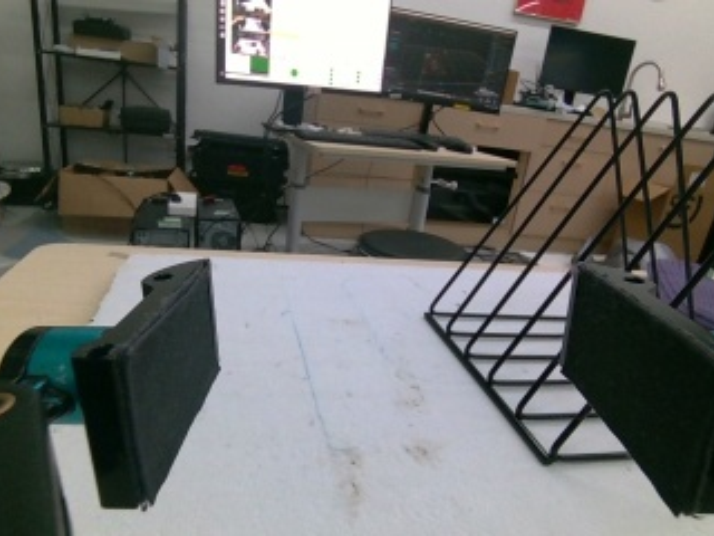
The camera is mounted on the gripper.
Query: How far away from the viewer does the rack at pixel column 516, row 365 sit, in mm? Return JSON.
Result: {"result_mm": 324}
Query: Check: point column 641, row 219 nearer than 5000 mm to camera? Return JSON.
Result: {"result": true}
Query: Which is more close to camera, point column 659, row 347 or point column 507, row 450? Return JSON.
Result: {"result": "point column 659, row 347"}
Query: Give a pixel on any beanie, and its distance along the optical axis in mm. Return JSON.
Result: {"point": null, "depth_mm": null}
